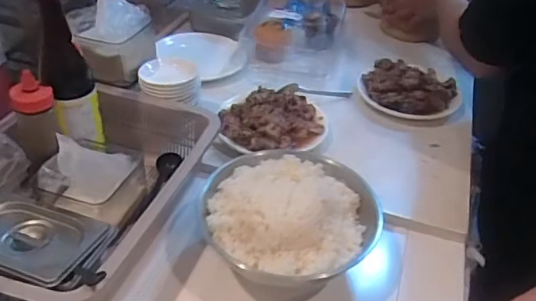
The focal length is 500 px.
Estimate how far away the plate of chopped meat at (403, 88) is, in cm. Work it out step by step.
Opposite edges: (361, 76), (457, 106)
True span ≈ 20.1 cm
Apparent span = √((457 − 361)² + (106 − 76)²) = 101 px
Depth = focal length × true span ÷ apparent span = 500 × 20.1 ÷ 101 = 99.5 cm
